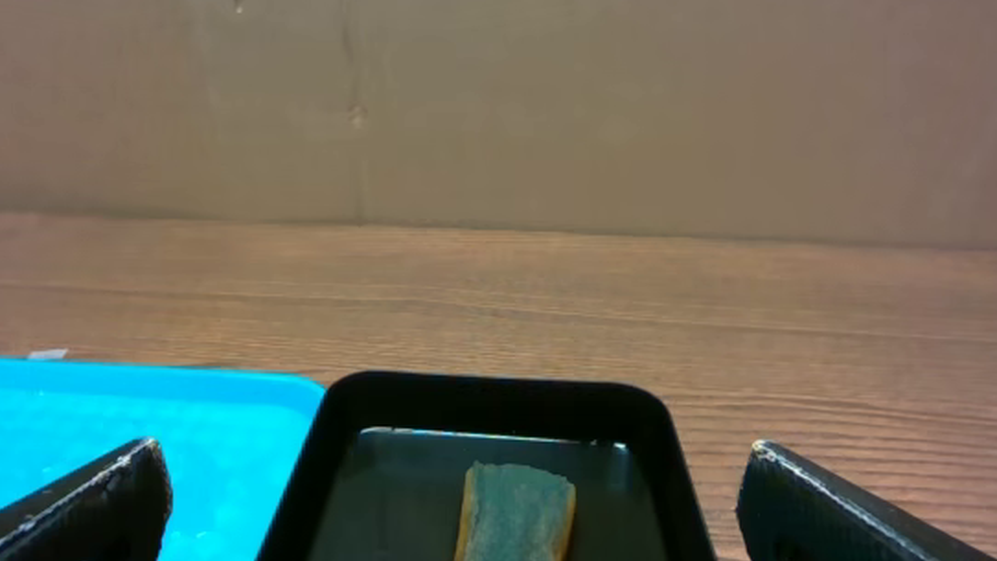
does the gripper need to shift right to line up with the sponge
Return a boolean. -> true
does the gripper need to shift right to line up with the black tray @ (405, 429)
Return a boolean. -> false
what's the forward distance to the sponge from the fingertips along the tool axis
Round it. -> Along the gripper's pointing direction, the sponge lies ahead of the fingertips by 14 cm.
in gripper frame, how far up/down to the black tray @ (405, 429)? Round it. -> The up/down offset of the black tray @ (405, 429) from the tool axis, in the end effector's frame, is 17 cm down.
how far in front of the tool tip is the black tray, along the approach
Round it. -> Along the gripper's pointing direction, the black tray lies ahead of the fingertips by 21 cm.
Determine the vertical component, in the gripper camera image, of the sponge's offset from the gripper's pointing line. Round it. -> In the gripper's frame, the sponge's up/down displacement from the approach line is 15 cm down.
